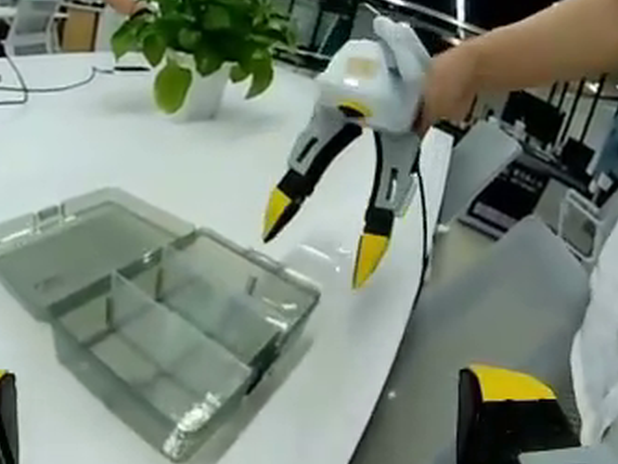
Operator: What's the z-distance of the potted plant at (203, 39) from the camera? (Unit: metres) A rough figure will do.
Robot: 0.63
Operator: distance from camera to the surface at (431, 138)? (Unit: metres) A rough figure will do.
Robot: 1.39
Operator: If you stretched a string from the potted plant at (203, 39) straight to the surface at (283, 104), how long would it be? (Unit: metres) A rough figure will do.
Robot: 0.49
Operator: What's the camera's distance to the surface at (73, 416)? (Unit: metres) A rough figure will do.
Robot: 0.18
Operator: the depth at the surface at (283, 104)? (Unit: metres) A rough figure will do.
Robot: 1.11
